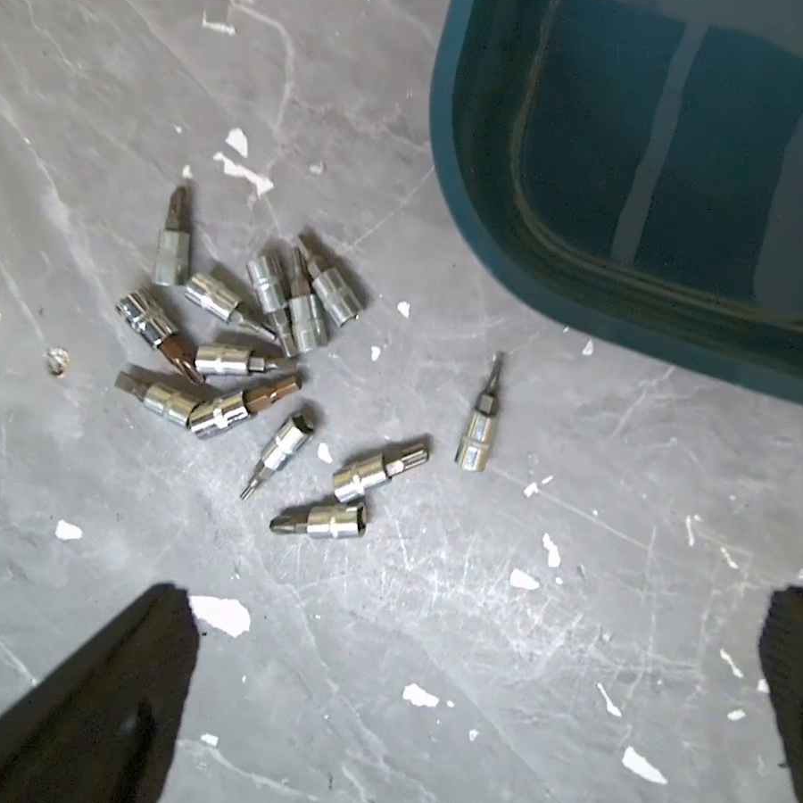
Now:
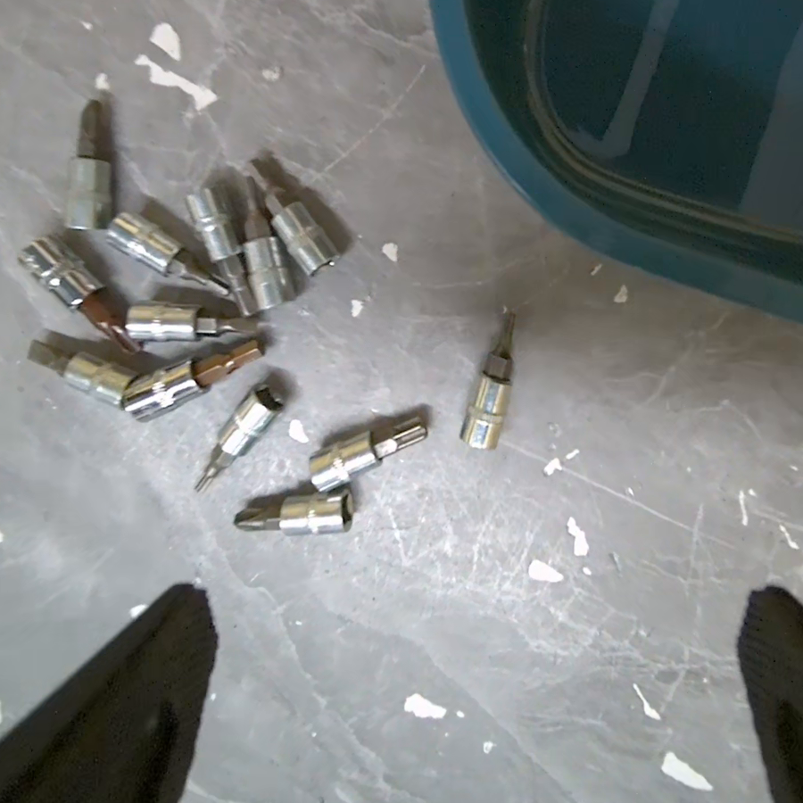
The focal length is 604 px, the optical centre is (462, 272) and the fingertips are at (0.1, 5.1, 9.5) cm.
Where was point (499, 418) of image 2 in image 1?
[487, 446]
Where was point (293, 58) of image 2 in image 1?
[333, 157]
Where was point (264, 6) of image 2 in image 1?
[313, 118]
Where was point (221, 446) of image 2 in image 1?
[263, 462]
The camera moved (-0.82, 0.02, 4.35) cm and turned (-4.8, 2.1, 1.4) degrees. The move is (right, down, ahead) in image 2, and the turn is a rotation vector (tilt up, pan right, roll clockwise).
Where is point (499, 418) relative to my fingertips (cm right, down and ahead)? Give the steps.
Match in image 1: (487, 446)
Lens distortion: small
With the camera's turn undone = (487, 446) rotated by (4.8, -2.1, -1.4) degrees = (468, 392)
Disparity in x = 468 - 499 = -31 px
Pixels from centre = 468 - 462 = 6 px
Depth = (focal length * move right - pixels from centre * move ahead) / disparity = (604 * (-0.82) - 6 * 4.35) / (-31) = (-495.28 - 26.1) / (-31) = -521.38 / (-31) = 16.8 cm
Right of the camera: about 1.0 cm
Down from the camera: about 3.8 cm
Offset = (right, down, depth) - fingertips = (1.0, 3.8, 16.8) - (0.1, 5.1, 9.5) = (0.9, -1.3, 7.3) cm
Would the fingertips close on that exact spot? no
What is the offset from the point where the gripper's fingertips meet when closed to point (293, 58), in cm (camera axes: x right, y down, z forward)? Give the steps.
Match in image 1: (333, 157)
Lens distortion: small, but non-square pixels can throw off triangulation
Depth: about 16.8 cm
Right of the camera: about -4.7 cm
Down from the camera: about -5.6 cm
Offset = (right, down, depth) - fingertips = (-4.7, -5.6, 16.8) - (0.1, 5.1, 9.5) = (-4.8, -10.7, 7.3) cm
Would the fingertips close on that exact spot? no
